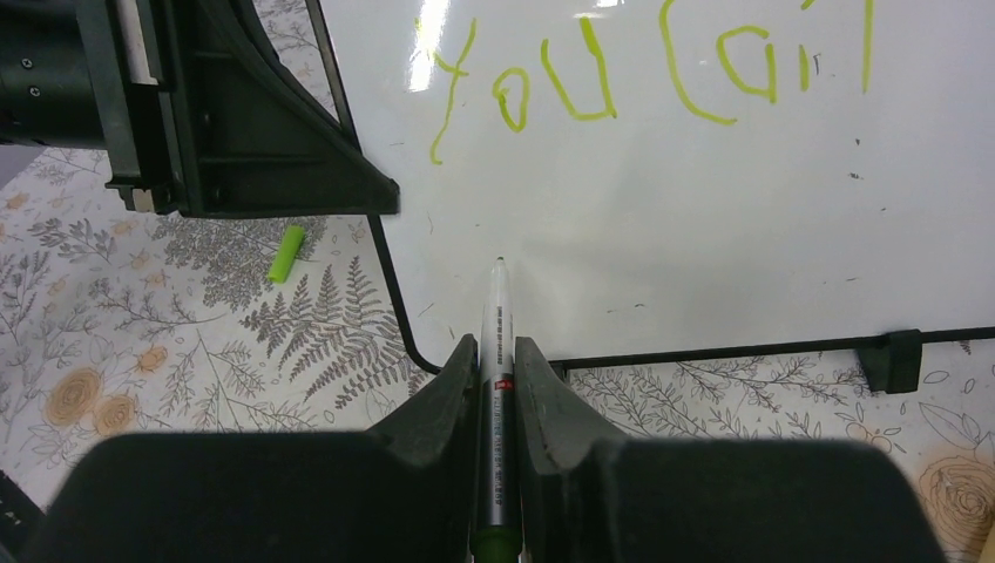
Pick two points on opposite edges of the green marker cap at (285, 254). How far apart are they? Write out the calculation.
Physical size ≈ 4.4 cm
Endpoints: (274, 282), (298, 226)
Size in pixels = √((298 - 274)² + (282 - 226)²) = 61 px
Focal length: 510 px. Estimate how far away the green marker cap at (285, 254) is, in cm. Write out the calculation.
Distance from the camera = focal length × physical size / size in pixels = 510 × 4.4 / 61 = 36.8 cm
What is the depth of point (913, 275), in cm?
21.4
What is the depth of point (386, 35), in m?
0.204
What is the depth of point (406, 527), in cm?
5.3
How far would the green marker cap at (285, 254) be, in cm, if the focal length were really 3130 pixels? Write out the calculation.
Distance from the camera = focal length × physical size / size in pixels = 3130 × 4.4 / 61 = 225.8 cm
